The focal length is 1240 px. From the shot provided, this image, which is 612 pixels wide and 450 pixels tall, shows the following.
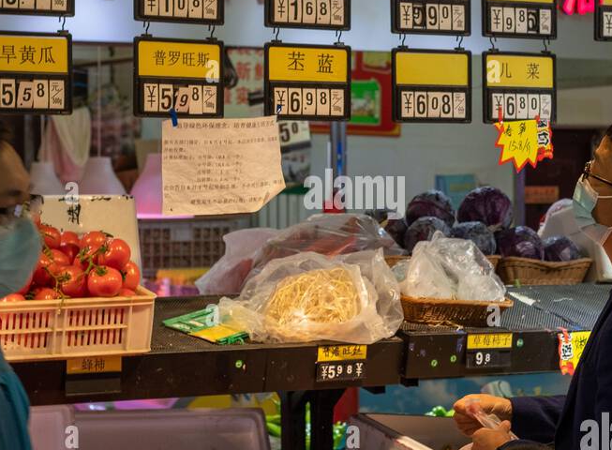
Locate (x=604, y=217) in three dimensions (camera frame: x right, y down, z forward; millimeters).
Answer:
(640, -15, 2632)

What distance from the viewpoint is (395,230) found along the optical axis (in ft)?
16.6

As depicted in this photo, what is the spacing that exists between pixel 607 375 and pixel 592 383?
0.24 ft

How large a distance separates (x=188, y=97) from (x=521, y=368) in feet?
6.61

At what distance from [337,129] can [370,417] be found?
4.55m

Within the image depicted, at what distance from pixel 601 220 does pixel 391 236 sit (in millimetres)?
2183

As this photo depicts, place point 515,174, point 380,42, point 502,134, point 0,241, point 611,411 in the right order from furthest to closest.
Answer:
point 515,174 → point 380,42 → point 502,134 → point 611,411 → point 0,241

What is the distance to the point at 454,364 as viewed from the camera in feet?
12.5

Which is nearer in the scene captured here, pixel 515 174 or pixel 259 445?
pixel 259 445

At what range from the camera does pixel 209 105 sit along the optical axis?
207 inches

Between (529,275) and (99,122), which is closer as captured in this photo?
(529,275)

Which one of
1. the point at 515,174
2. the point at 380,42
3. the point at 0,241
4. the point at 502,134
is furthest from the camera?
the point at 515,174

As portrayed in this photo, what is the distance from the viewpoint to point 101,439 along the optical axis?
4300 mm

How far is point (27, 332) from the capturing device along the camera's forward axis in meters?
3.27

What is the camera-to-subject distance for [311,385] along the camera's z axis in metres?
3.62

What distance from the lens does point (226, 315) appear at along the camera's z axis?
12.5 ft

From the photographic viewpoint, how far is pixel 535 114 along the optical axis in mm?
5851

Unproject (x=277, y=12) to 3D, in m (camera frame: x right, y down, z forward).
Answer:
(-0.12, -0.90, 5.27)

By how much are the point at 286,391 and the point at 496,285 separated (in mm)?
777

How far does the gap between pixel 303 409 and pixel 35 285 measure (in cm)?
130

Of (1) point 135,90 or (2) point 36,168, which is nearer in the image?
(1) point 135,90

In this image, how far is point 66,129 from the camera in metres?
8.06

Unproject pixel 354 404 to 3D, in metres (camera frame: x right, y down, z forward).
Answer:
(0.20, 0.75, 5.15)
